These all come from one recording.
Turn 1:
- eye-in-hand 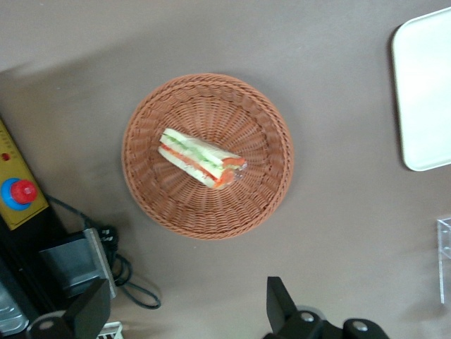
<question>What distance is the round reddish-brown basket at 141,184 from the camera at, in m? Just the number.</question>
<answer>0.496</answer>
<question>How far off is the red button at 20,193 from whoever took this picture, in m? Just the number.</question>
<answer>0.461</answer>
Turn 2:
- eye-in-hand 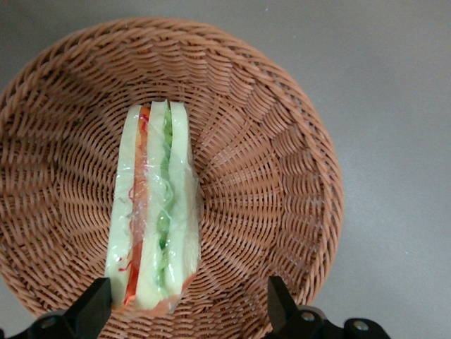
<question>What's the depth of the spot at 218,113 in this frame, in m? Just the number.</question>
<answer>0.242</answer>
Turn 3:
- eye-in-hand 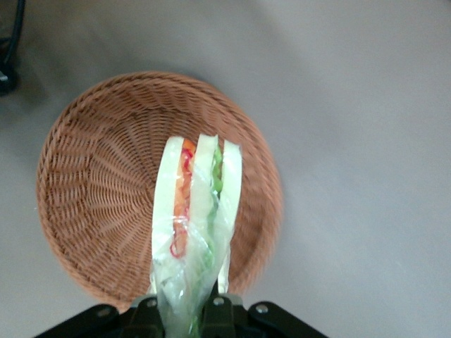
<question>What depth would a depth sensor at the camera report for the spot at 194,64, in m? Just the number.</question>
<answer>0.340</answer>
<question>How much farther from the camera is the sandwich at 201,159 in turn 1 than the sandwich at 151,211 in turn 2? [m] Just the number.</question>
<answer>0.245</answer>
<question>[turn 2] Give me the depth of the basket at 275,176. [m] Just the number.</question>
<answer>0.250</answer>
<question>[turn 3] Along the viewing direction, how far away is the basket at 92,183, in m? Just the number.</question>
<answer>0.363</answer>
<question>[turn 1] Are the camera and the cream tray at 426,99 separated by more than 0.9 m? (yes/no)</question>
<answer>No</answer>
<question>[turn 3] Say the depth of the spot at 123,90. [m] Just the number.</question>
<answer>0.305</answer>
